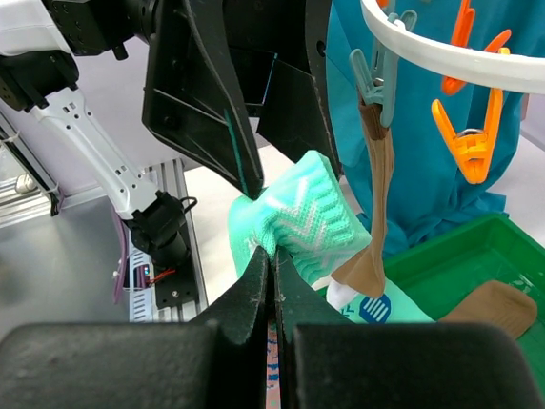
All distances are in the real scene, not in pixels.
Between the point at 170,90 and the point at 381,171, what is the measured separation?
178mm

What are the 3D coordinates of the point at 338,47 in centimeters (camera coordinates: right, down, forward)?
(7.1, -16.9, 39.8)

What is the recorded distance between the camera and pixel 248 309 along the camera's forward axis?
0.282 feet

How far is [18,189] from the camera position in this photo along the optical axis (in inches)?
35.25

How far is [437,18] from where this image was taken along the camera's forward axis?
1.323 ft

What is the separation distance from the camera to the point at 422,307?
1.757 feet

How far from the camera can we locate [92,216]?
81.3 centimetres

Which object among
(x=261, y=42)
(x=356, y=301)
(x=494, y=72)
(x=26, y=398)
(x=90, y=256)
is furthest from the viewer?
(x=90, y=256)

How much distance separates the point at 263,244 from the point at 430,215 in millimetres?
541

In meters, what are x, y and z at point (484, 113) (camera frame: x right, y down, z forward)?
(0.296, -0.126, 0.512)

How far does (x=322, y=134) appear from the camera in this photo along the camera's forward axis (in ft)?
0.659

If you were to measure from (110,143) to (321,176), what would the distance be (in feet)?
1.532

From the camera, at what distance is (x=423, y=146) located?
513 millimetres

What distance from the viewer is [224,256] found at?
673mm

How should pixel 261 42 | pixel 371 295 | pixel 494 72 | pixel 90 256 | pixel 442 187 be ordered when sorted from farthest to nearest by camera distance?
1. pixel 90 256
2. pixel 442 187
3. pixel 371 295
4. pixel 261 42
5. pixel 494 72

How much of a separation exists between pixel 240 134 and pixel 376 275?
30.9 centimetres

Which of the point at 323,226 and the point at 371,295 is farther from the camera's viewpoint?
the point at 371,295

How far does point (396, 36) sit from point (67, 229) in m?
0.794

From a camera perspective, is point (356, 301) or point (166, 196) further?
point (166, 196)

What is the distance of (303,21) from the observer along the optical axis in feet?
0.662

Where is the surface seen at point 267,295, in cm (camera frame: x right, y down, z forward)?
(-0.1, 2.3, 9.6)

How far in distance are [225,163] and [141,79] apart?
0.678 meters

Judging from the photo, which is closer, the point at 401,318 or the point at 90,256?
the point at 401,318
